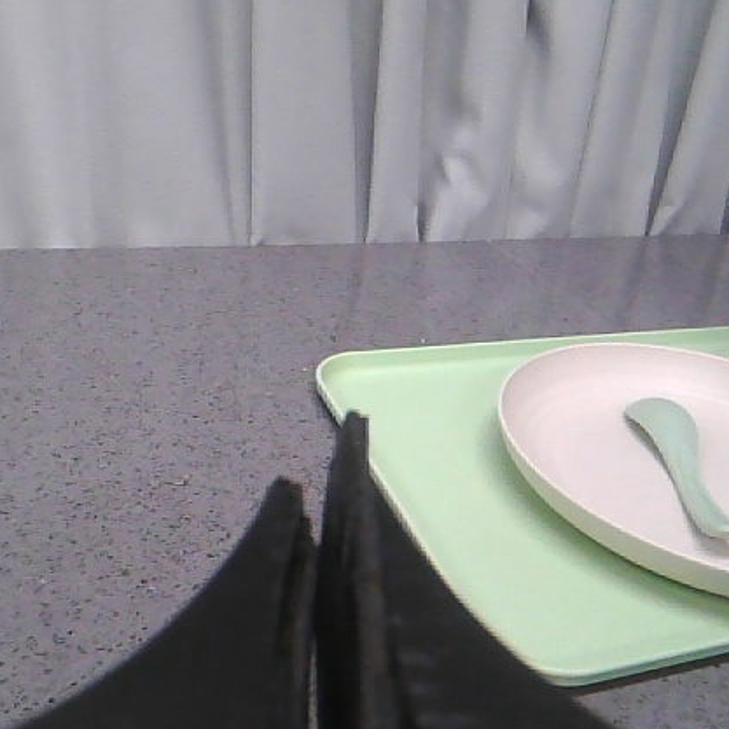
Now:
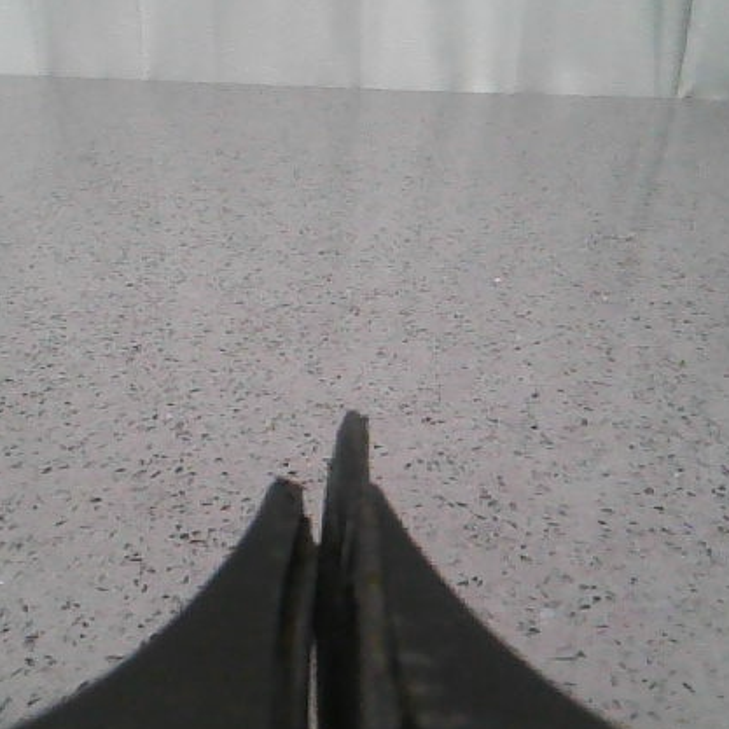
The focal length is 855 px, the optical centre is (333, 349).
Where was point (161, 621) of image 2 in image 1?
out of view
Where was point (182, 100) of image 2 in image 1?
out of view
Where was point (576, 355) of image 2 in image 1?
hidden
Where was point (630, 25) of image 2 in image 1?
[198, 182]
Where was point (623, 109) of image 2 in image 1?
[200, 266]
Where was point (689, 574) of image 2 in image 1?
out of view
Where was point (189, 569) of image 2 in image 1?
out of view
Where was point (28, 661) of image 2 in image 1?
out of view
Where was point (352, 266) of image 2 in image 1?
out of view
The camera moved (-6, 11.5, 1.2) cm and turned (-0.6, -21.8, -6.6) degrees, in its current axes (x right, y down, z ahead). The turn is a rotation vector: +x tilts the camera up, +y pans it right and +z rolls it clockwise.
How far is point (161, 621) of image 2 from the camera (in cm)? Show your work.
Match in image 1: out of view, so can't triangulate
Depth ≈ 19.5 cm
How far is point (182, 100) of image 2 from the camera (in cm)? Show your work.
Match in image 1: out of view, so can't triangulate
Depth ≈ 67.4 cm
